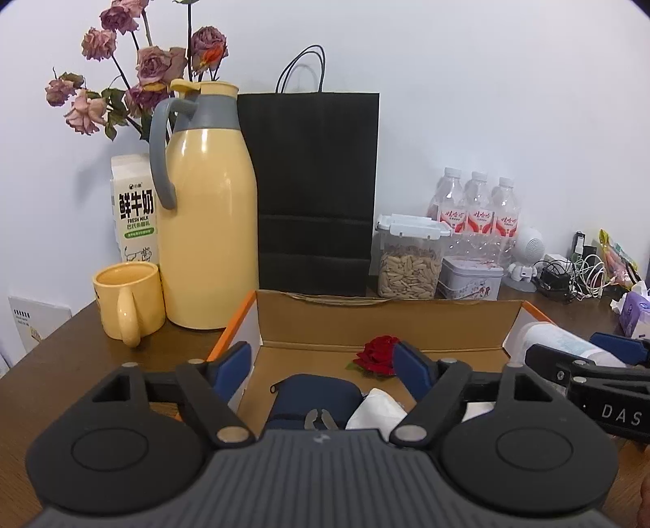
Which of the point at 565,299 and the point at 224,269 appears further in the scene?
the point at 565,299

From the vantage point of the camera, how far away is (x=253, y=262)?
0.394 m

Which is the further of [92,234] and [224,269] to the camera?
[92,234]

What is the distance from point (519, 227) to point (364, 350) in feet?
1.607

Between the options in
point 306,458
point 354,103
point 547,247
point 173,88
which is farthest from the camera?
point 547,247

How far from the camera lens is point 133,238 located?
40.8 cm

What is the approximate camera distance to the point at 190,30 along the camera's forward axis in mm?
285

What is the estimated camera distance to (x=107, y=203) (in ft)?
1.846

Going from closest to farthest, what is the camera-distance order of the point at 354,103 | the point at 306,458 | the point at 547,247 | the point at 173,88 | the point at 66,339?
the point at 306,458, the point at 173,88, the point at 66,339, the point at 354,103, the point at 547,247

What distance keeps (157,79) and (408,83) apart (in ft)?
1.438

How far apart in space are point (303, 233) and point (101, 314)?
12.60 inches

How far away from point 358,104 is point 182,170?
0.267 metres

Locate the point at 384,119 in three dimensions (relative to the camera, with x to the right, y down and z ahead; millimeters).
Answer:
(116, -285, 512)

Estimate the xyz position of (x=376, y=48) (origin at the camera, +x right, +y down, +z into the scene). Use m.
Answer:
(0.103, -0.429, 0.461)

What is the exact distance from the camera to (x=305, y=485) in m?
0.044

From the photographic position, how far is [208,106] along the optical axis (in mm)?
303

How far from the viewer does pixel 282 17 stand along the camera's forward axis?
0.438 metres

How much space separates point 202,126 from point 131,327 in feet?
0.789

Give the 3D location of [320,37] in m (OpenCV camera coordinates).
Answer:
(-0.005, -0.448, 0.456)

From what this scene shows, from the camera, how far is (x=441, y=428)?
0.207ft

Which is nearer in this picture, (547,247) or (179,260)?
(179,260)

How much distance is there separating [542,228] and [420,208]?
32.2cm

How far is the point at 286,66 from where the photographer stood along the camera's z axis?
477mm
